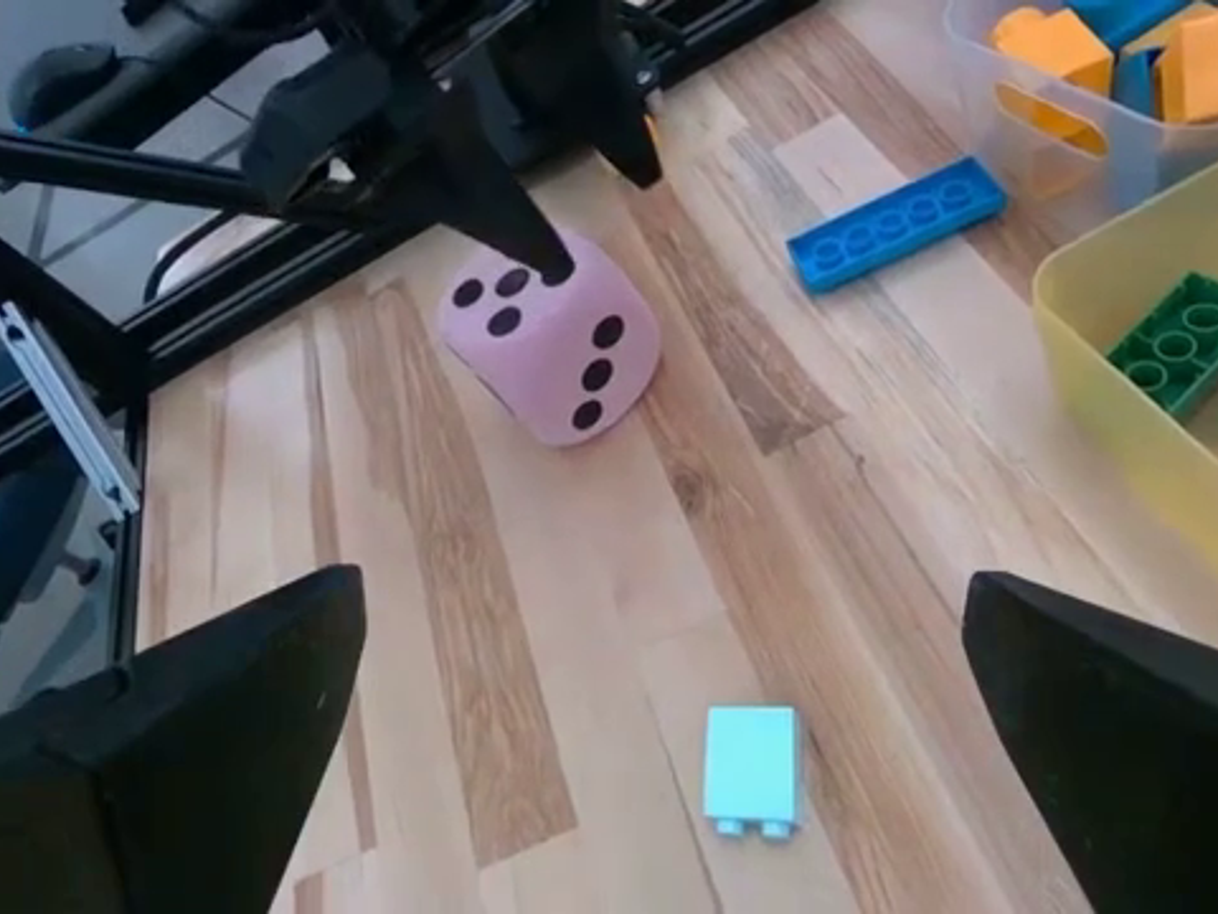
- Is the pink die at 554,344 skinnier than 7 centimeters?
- no
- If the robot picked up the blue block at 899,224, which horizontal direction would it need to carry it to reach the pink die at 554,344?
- left
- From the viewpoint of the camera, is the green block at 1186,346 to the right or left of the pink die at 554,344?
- right
